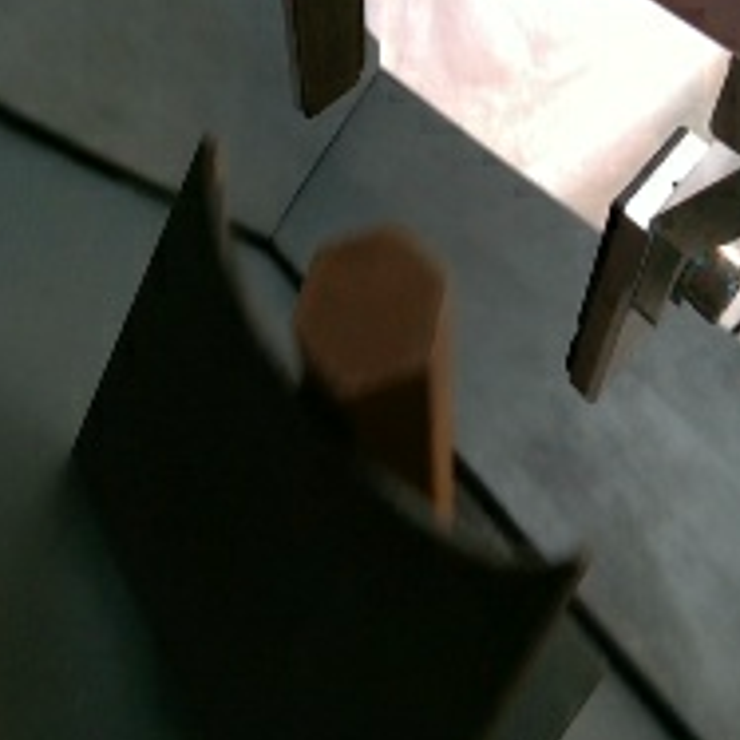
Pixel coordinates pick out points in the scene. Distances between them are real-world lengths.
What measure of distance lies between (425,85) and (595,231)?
1.108 feet

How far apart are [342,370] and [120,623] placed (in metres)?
0.071

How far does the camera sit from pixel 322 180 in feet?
1.645

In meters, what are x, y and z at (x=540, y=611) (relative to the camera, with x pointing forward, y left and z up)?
(0.096, -0.026, -0.028)

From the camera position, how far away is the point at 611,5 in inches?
24.29

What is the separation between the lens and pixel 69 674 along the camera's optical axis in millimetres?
127

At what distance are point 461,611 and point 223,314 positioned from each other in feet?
0.247

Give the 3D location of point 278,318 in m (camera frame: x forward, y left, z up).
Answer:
(0.379, 0.054, 0.024)

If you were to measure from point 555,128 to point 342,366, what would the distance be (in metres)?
0.569

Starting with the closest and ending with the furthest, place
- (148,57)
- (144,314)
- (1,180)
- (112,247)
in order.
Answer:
(144,314), (1,180), (112,247), (148,57)

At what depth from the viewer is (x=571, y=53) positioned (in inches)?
24.78

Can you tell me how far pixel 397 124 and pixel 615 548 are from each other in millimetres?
336

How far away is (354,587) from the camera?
0.116 meters

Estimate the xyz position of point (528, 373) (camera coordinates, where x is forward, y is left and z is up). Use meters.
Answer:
(0.385, -0.100, -0.002)

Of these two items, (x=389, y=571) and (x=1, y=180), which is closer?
(x=389, y=571)

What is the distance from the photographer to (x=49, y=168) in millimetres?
320

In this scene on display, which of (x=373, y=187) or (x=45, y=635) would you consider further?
(x=373, y=187)

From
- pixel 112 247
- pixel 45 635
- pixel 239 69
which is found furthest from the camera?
pixel 239 69

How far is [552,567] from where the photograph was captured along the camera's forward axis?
9.6 centimetres

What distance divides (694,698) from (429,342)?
24.3 cm

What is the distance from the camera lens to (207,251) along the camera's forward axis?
15.1 centimetres

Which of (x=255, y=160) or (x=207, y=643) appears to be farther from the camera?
(x=255, y=160)

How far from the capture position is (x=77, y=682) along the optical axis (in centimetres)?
12.7
